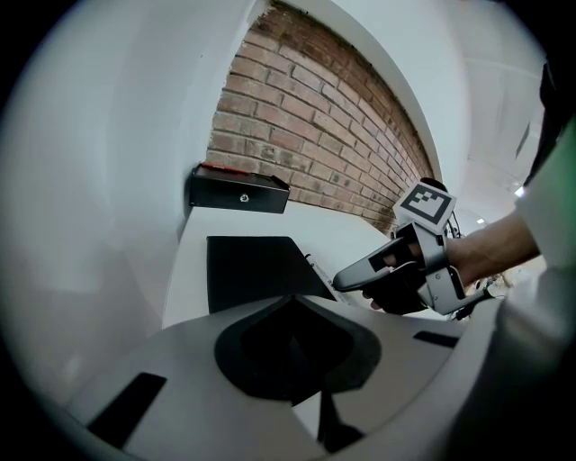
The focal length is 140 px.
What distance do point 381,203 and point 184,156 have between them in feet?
3.381

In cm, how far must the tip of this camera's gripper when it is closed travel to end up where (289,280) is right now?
6.6

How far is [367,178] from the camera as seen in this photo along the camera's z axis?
0.649m

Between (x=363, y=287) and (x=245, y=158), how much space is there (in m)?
0.443

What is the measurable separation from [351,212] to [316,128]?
1.593 ft

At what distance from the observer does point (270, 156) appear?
1.361 ft

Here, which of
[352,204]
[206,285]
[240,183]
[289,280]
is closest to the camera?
[206,285]

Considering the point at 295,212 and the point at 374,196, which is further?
the point at 374,196

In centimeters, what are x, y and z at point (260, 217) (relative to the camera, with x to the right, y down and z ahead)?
(-7.4, -2.7, 32.8)

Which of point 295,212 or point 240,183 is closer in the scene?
point 240,183

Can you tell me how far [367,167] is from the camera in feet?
1.991

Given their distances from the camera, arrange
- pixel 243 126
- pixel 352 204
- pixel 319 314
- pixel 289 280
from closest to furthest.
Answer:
pixel 319 314 < pixel 289 280 < pixel 243 126 < pixel 352 204

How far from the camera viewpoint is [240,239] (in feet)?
0.683

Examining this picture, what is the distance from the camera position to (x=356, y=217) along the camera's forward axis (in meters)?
0.731

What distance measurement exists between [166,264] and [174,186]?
192mm

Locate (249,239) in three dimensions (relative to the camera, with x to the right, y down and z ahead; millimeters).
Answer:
(-67, 19, 216)

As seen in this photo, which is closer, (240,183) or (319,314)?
(319,314)

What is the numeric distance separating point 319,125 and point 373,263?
0.492m

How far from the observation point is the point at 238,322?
60mm

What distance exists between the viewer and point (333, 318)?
64 millimetres

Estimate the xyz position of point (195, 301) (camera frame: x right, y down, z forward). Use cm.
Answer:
(-10.1, 7.8, 11.8)

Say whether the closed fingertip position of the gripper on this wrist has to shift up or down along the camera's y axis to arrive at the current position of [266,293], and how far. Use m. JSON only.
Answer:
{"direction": "down", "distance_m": 0.022}

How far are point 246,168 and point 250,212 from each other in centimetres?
17.2

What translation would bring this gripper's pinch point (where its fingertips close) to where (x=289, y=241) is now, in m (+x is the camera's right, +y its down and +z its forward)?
(-0.010, -0.029, 0.138)

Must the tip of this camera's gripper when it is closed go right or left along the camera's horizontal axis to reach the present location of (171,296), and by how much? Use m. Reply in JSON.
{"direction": "left", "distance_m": 0.134}

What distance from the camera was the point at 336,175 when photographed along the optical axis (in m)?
0.559

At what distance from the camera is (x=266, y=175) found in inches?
17.49
